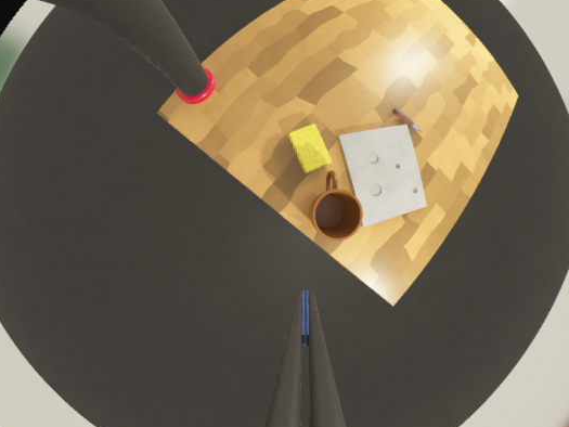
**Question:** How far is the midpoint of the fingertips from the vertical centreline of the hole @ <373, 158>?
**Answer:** 0.25 m

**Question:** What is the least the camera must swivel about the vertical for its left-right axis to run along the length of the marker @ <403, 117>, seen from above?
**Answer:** 28°

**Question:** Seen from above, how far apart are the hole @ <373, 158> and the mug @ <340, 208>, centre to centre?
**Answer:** 0.16 m

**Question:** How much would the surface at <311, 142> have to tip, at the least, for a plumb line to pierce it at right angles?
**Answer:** 0°

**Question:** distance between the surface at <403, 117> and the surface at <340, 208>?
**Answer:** 0.28 m

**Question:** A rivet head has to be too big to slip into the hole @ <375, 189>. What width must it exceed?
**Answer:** 0.03 m

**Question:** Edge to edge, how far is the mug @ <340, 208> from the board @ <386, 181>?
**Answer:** 0.03 m

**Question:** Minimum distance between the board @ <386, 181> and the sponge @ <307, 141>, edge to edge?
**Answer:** 0.04 m

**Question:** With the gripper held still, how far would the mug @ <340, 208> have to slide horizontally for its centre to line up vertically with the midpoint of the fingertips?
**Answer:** 0.10 m

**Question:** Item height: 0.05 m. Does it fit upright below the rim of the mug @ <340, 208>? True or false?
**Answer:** True

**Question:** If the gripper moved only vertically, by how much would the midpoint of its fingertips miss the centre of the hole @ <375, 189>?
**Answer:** 0.22 m

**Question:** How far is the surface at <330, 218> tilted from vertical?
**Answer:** 90°

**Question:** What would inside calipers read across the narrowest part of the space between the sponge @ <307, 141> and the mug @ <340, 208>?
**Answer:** 0.02 m

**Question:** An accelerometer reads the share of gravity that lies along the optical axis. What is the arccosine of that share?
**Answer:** 5°

